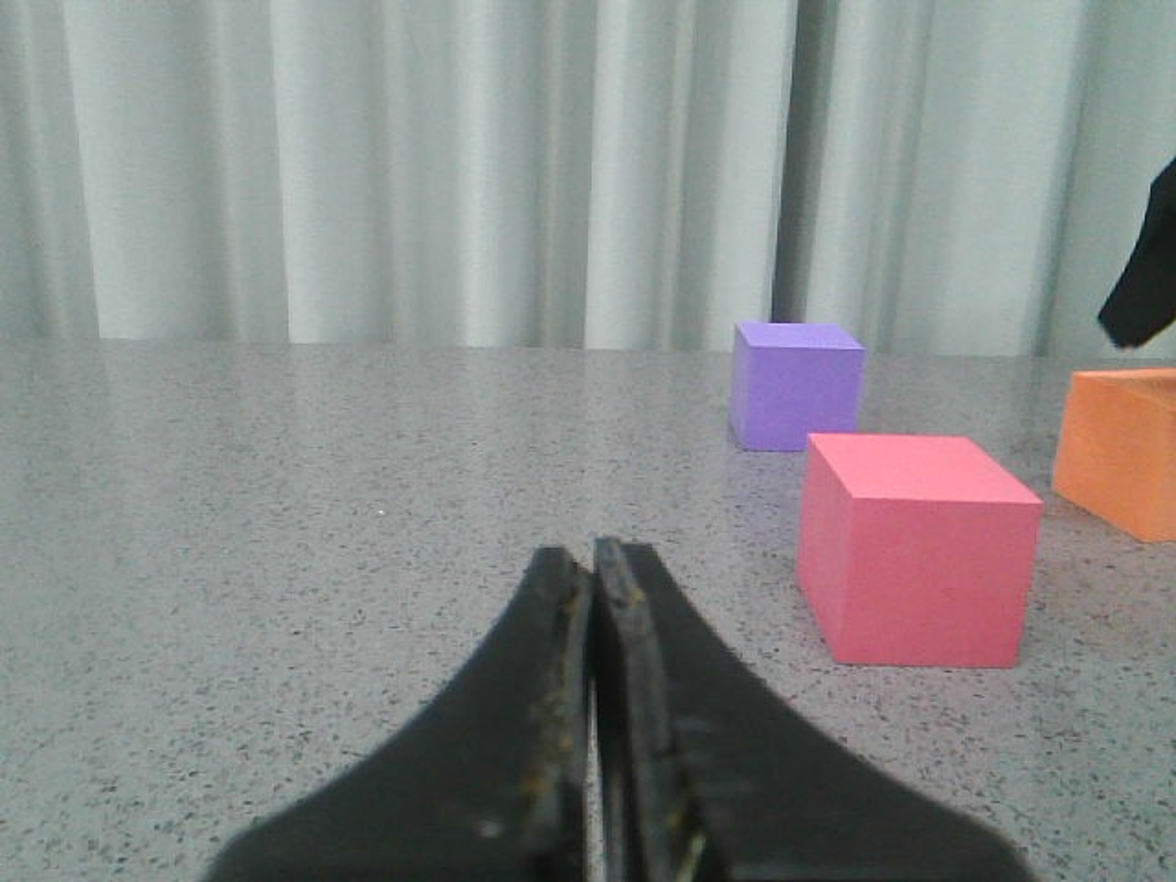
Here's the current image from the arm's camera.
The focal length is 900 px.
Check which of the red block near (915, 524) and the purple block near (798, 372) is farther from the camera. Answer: purple block
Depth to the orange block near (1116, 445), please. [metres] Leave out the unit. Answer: 0.409
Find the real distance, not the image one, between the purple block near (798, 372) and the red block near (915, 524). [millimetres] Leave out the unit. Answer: 203
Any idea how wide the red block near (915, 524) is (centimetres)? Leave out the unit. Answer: 7.9
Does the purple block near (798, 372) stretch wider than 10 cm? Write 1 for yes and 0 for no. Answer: 0
